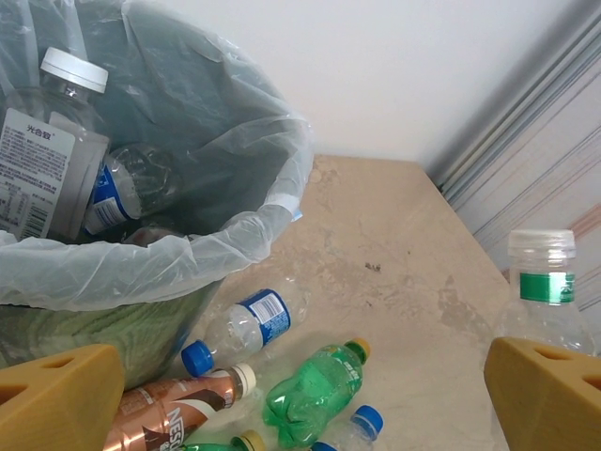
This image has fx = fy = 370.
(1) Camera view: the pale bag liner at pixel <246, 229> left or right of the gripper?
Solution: Left.
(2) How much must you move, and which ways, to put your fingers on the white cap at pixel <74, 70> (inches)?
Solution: 6.1 inches left, 2.2 inches up, 7.9 inches forward.
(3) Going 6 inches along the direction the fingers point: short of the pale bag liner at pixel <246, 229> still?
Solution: No.
